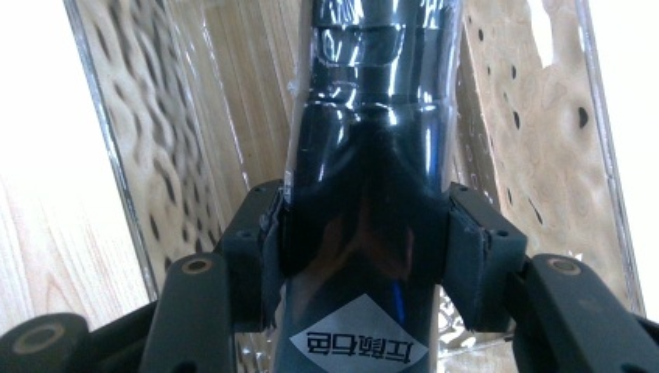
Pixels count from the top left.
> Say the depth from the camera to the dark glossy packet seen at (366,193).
0.073 metres.
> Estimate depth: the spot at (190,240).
0.143 metres.
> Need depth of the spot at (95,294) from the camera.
0.188 metres.
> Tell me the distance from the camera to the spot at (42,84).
0.180 metres.
